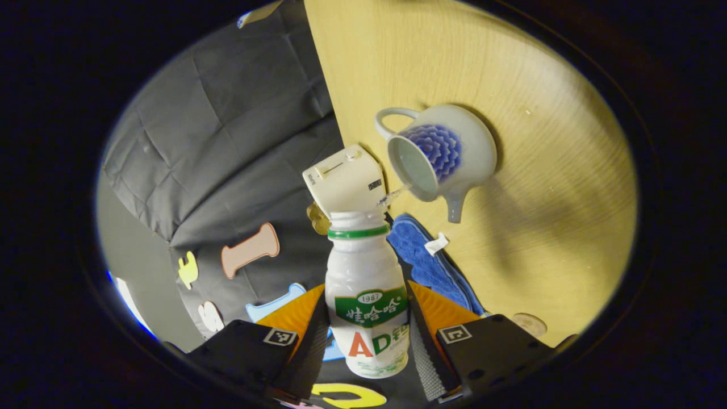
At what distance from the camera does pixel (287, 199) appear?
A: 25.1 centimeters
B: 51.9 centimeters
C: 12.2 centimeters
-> B
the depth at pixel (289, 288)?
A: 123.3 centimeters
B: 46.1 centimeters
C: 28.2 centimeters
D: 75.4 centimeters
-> B
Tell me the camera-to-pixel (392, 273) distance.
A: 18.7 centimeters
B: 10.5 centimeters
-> B
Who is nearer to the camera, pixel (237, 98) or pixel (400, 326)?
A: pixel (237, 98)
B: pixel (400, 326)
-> B
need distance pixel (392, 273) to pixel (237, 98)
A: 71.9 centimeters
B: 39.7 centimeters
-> A
